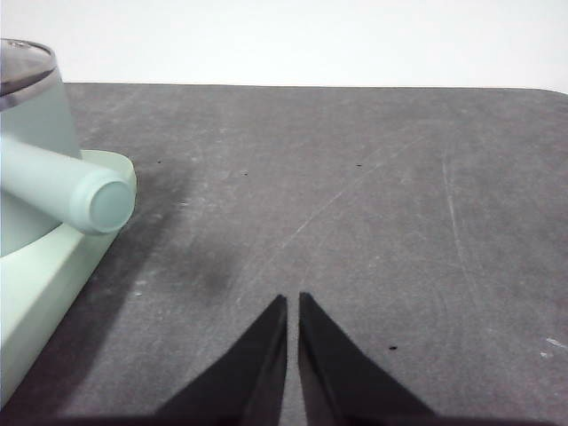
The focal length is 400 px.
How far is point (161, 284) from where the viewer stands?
28.9cm

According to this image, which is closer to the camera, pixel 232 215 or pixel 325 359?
pixel 325 359

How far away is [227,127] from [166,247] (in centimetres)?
25.1

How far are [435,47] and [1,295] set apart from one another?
2.134 feet

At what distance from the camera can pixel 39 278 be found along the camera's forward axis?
0.713ft

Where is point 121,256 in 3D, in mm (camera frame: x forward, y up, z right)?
(314, -35, -133)

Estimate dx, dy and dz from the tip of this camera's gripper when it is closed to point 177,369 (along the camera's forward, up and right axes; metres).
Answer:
(0.109, -0.062, -0.067)

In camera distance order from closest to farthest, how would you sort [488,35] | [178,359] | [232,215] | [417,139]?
[178,359]
[232,215]
[417,139]
[488,35]

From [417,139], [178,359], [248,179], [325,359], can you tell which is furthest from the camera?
[417,139]

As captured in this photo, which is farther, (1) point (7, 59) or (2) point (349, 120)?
(2) point (349, 120)

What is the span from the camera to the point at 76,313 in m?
0.266

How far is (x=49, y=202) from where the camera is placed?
17.6 centimetres

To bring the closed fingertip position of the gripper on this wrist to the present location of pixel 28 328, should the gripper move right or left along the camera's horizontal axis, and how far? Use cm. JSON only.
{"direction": "left", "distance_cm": 13.1}

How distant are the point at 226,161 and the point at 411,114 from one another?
0.289m

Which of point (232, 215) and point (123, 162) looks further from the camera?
point (232, 215)

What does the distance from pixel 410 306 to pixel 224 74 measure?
0.535 meters

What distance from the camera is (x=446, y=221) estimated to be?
1.167ft

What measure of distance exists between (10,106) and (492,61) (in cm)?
67.0

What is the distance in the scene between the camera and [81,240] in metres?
0.247

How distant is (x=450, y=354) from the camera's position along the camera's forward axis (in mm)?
242

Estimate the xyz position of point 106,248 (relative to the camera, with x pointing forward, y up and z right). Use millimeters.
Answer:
(295, -27, -135)

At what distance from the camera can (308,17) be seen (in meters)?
0.622

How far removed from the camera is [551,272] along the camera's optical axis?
0.990 ft

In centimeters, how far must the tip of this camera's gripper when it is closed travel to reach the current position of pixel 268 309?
1.5

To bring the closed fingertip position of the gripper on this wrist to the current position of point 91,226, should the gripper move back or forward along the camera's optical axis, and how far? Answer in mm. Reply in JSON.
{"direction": "forward", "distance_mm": 52}

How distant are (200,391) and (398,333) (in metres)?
0.206

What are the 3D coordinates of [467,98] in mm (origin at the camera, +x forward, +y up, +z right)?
(635, 180, 278)
